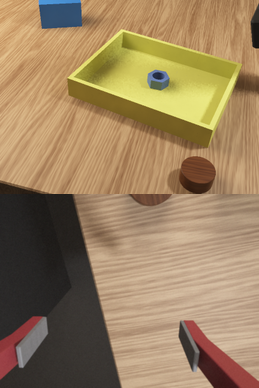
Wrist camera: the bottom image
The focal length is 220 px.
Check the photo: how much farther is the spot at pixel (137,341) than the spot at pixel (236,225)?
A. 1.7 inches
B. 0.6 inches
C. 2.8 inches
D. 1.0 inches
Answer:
A
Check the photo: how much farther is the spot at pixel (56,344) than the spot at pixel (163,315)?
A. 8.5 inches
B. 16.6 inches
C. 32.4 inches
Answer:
C
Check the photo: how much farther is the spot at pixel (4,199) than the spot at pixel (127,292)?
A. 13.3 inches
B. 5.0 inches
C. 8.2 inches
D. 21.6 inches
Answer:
A
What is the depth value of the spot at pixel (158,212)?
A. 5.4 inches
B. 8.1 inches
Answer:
B
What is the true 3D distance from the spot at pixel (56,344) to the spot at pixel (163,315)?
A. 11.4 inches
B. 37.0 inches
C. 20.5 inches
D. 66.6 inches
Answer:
B
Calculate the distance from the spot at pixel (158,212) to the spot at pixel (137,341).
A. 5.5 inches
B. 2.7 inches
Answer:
A
